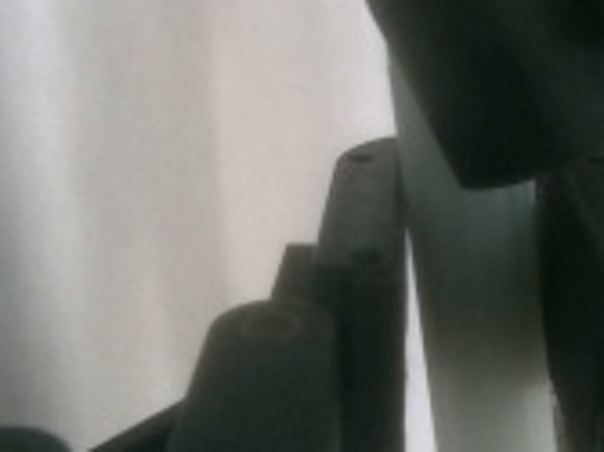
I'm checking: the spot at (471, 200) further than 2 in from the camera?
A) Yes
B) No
A
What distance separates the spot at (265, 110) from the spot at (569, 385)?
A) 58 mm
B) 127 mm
B
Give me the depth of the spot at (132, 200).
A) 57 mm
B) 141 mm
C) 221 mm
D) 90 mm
B
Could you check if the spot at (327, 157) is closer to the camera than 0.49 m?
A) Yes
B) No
A
